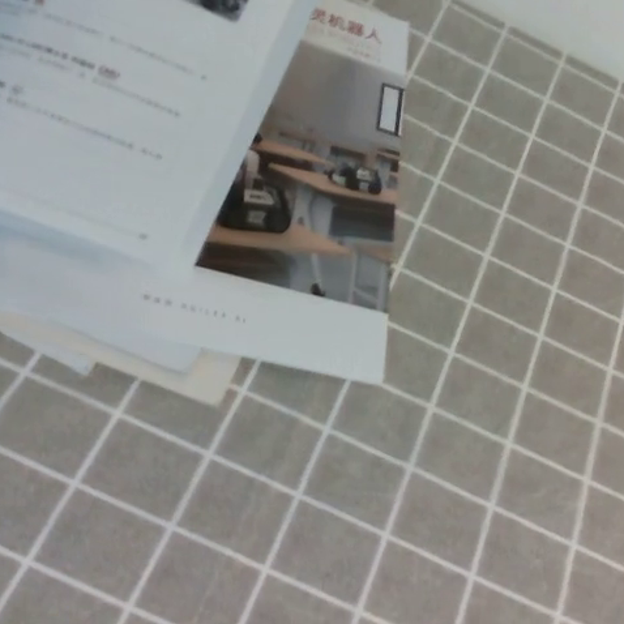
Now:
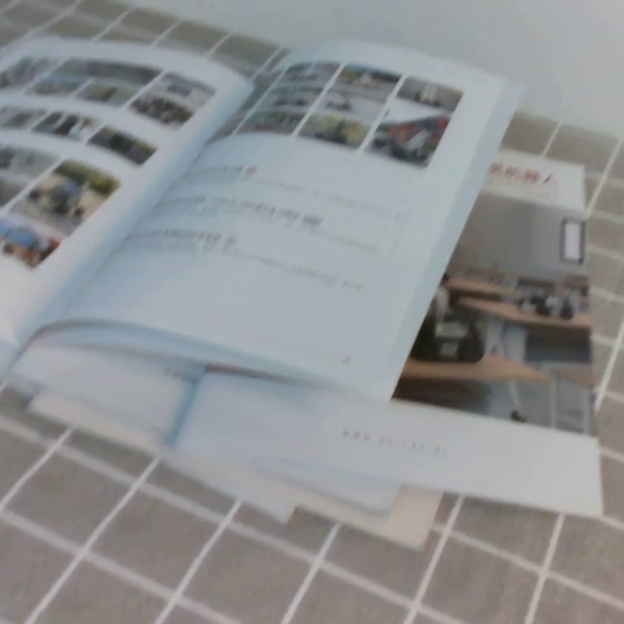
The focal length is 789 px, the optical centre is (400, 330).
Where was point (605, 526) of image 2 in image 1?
[384, 392]
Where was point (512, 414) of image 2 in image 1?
[312, 287]
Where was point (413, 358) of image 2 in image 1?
[219, 225]
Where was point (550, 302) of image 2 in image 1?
[360, 174]
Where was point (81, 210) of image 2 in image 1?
out of view
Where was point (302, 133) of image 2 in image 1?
out of view
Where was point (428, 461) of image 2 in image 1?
[228, 330]
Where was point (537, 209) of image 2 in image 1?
[360, 70]
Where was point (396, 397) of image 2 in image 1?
[199, 265]
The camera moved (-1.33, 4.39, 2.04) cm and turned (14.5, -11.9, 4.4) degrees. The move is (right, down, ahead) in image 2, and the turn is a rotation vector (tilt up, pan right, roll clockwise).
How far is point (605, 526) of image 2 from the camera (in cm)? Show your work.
Same point in image 1: (384, 392)
Lens distortion: small
With the camera's turn undone = (384, 392) rotated by (-14.5, 11.9, -4.4) degrees = (567, 600)
Parallax in y = 600 − 526 = 74 px
Pixels from centre = 600 − 330 = 270 px
Depth = (focal length × move down − pixels from centre × move ahead) ÷ parallax = (789 × 4.39 − 270 × 2.04) ÷ 74 = (3463.71 − 550.8) ÷ 74 = 2912.91 ÷ 74 = 39.4 cm
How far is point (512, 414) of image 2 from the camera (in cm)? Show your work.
Same point in image 1: (312, 287)
Lens distortion: small
With the camera's turn undone = (312, 287) rotated by (-14.5, 11.9, -4.4) degrees = (482, 490)
Parallax in y = 490 − 414 = 76 px
Pixels from centre = 490 − 330 = 160 px
Depth = (focal length × move down − pixels from centre × move ahead) ÷ parallax = (789 × 4.39 − 160 × 2.04) ÷ 76 = (3463.71 − 326.4) ÷ 76 = 3137.31 ÷ 76 = 41.3 cm
